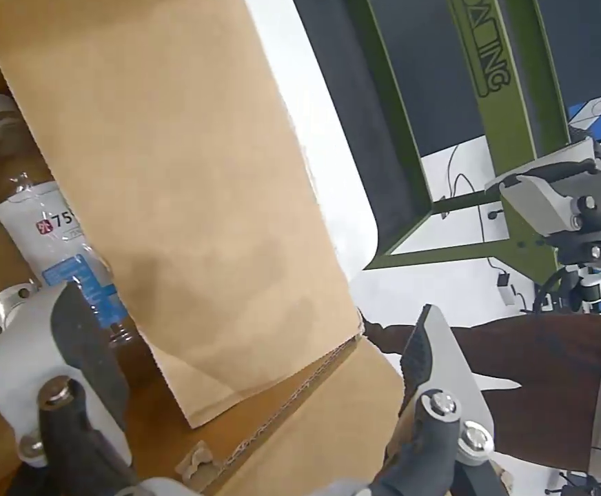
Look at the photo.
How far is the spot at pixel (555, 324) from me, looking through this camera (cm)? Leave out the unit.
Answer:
85.4
